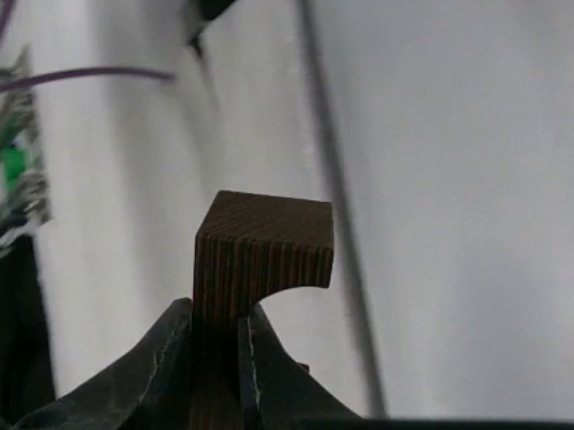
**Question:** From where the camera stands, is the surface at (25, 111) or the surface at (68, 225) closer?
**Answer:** the surface at (68, 225)

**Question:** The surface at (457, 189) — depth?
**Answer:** 25.5 centimetres

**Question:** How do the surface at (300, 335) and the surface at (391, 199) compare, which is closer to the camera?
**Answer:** the surface at (391, 199)

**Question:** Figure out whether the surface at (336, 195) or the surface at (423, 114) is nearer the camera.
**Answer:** the surface at (423, 114)

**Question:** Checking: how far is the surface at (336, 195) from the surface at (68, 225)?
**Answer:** 48.1 centimetres

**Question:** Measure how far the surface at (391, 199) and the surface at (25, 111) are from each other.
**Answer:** 68.6 centimetres

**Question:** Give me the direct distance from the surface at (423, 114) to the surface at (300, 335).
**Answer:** 14.7 centimetres

